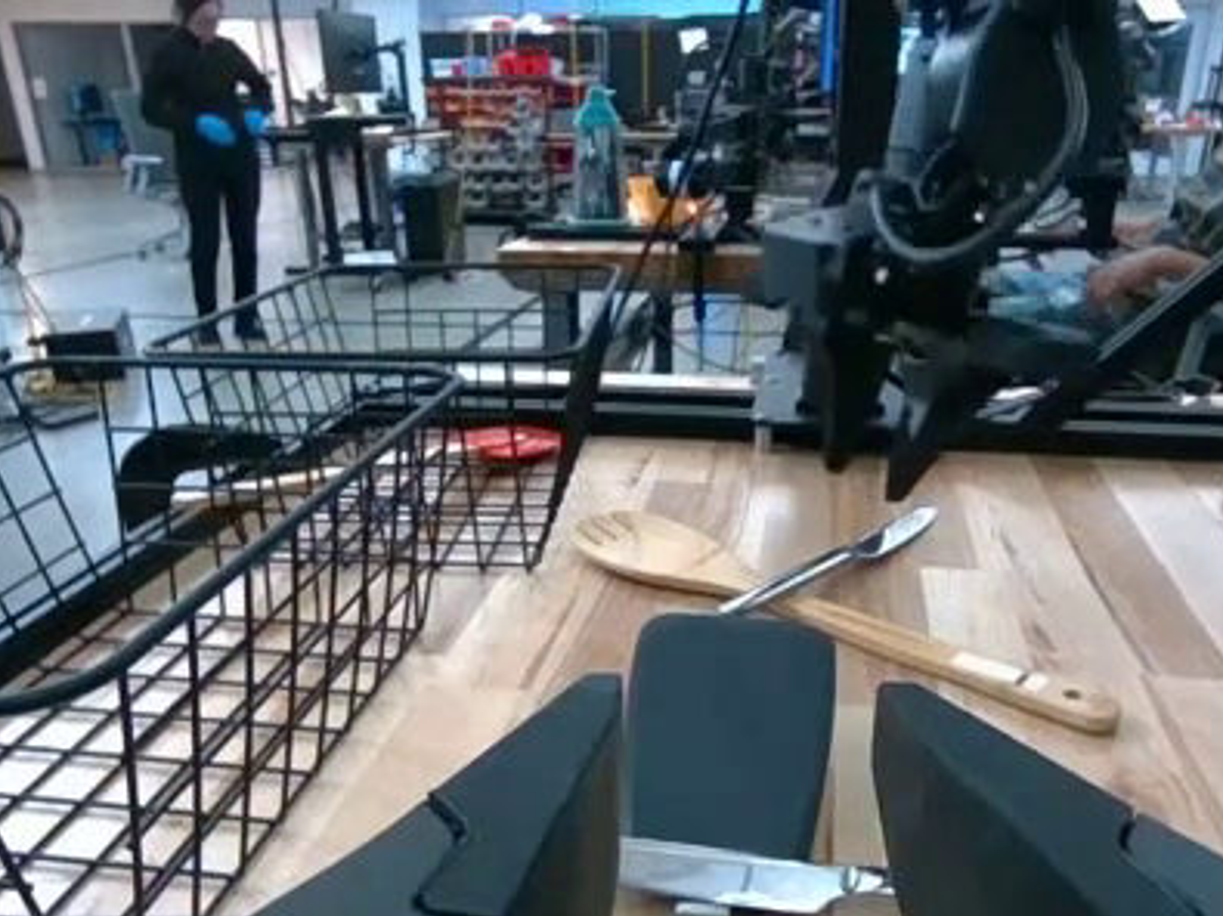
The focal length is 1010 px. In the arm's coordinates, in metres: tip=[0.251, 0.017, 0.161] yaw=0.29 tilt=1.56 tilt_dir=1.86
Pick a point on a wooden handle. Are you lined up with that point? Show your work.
Wooden handle: at (1054, 697)
Going straight down, the gripper lands: below the picture
Error right in the picture ≈ 0.133 m
Error up in the picture ≈ 0.239 m
Picture right, in the arm's axes = (cos(yaw), sin(yaw)) = (cos(0.29), sin(0.29)) = (0.958, 0.286)
Picture up, in the arm's axes = (-sin(yaw), cos(yaw)) = (-0.286, 0.958)
Move = error right × picture right + error up × picture up = 0.133 × (0.958, 0.286) + 0.239 × (-0.286, 0.958) = (0.059, 0.267) m
Goal = tip + move = (0.251, 0.017) + (0.059, 0.267) = (0.310, 0.284) m
Distance to move = √(0.059² + 0.267²) = 0.273 m
Lined up (within 0.02 m)? 0.273 ≥ 0.02, so no
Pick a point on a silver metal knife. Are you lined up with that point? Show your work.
Silver metal knife: at (883, 543)
Going straight down, the gripper lands: below the picture
Error right in the picture ≈ 0.097 m
Error up in the picture ≈ 0.387 m
Picture right, in the arm's axes = (cos(yaw), sin(yaw)) = (cos(0.29), sin(0.29)) = (0.958, 0.286)
Picture up, in the arm's axes = (-sin(yaw), cos(yaw)) = (-0.286, 0.958)
Move = error right × picture right + error up × picture up = 0.097 × (0.958, 0.286) + 0.387 × (-0.286, 0.958) = (-0.018, 0.398) m
Goal = tip + move = (0.251, 0.017) + (-0.018, 0.398) = (0.233, 0.415) m
Distance to move = √((-0.018)² + 0.398²) = 0.398 m
Lined up (within 0.02 m)? 0.398 ≥ 0.02, so no
